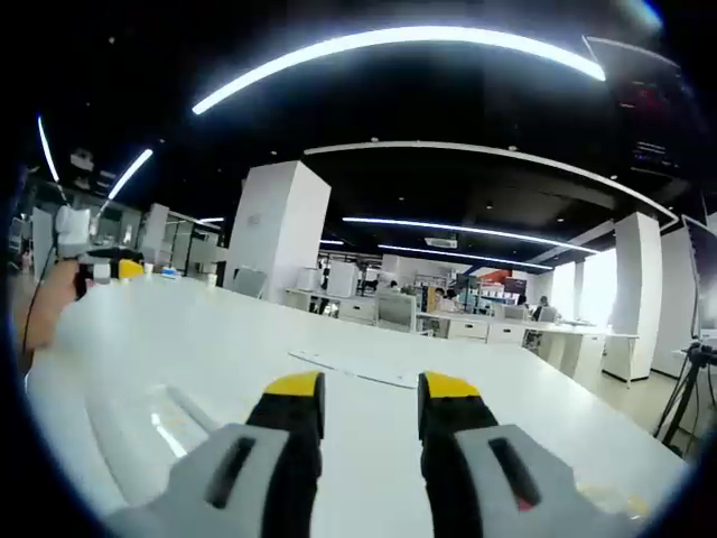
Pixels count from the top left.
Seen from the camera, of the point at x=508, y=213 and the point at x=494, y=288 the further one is the point at x=494, y=288.
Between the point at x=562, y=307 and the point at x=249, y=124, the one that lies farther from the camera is the point at x=562, y=307.
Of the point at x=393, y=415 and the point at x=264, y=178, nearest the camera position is the point at x=393, y=415.
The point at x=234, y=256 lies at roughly 10.2 ft from the camera.
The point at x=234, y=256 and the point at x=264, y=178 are 4.1 ft apart.
